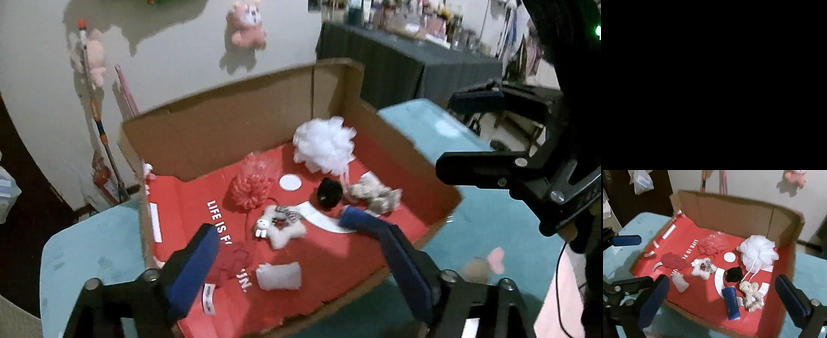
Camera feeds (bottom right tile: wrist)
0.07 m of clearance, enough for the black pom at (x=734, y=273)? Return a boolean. True
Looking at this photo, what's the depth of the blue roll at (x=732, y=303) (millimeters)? 242 mm
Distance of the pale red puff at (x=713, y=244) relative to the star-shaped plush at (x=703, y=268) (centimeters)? 6.5 cm
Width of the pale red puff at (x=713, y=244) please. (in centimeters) 5.3 cm
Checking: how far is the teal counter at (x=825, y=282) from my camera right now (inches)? 10.2 in
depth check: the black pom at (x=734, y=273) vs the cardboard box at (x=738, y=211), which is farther The cardboard box
